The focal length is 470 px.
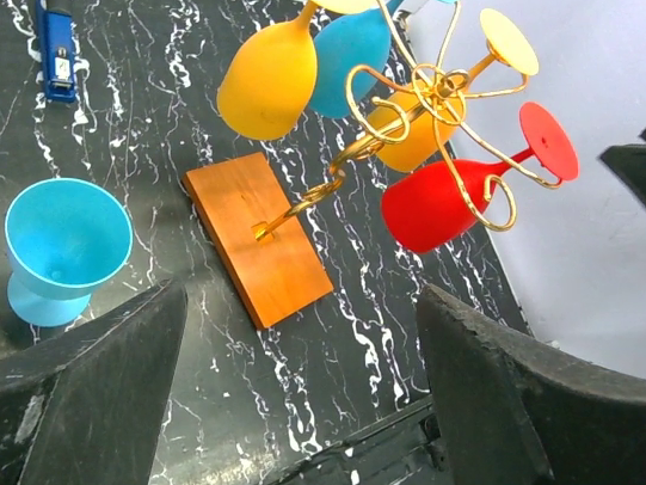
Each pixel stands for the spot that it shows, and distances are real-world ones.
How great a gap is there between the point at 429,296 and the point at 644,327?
0.794 metres

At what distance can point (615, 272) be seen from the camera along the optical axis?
77.9 cm

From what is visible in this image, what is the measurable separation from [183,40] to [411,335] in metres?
0.539

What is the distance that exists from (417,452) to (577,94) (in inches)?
24.59

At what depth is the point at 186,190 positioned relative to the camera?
57.0 centimetres

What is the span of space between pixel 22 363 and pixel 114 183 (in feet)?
1.601

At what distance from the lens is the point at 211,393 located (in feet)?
1.661

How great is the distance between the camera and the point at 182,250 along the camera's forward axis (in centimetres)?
54.1

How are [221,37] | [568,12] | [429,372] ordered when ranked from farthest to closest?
1. [568,12]
2. [221,37]
3. [429,372]

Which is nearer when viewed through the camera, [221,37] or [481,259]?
[221,37]

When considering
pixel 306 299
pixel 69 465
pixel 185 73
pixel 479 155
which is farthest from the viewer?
pixel 479 155

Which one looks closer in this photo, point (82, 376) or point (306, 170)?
point (82, 376)

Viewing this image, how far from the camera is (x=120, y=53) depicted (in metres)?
0.583

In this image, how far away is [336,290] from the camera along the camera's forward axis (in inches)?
25.54

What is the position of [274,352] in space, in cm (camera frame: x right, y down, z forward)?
(-5.9, 13.2, 56.4)

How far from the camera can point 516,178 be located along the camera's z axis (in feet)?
2.920

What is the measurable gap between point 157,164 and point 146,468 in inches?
19.50

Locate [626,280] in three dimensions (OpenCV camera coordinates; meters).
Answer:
(0.488, 0.060, 0.768)

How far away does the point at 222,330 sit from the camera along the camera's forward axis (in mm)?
537

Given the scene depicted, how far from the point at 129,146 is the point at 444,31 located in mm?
730

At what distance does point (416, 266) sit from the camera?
756 millimetres

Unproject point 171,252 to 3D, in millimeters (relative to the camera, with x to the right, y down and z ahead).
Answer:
(-175, 12, 533)
